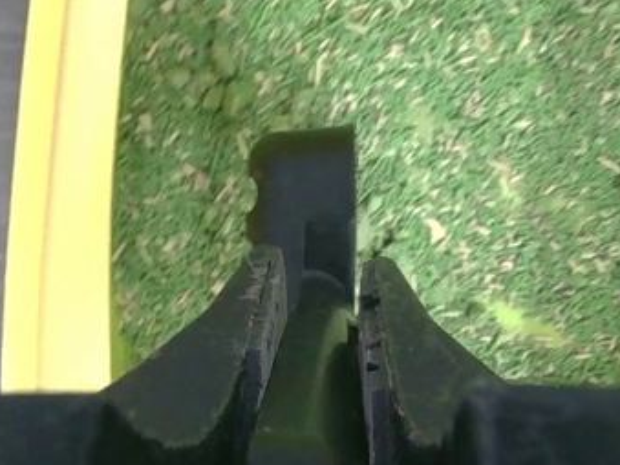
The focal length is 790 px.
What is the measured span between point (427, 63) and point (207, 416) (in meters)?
0.254

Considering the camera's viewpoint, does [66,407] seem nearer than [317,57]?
Yes

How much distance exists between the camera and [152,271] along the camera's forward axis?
32.0 centimetres

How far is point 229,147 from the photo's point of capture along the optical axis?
1.011 ft

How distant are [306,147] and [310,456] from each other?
11.7cm

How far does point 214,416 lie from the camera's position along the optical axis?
74 millimetres

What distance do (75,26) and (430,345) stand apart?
0.122 metres

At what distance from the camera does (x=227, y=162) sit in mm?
310

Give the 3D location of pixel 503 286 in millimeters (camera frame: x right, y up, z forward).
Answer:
(82, -22, 332)

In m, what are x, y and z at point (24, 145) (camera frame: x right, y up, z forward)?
(-0.084, 0.026, 0.233)

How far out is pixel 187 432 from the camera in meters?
0.067

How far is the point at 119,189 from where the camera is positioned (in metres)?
0.311

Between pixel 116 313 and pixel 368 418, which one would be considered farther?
pixel 116 313

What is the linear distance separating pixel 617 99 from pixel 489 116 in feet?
0.177

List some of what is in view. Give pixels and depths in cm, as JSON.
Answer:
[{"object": "scoop", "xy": [306, 200], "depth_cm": 18.3}]

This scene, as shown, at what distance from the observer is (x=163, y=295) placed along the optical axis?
32.2 centimetres

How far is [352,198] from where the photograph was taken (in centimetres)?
18.0
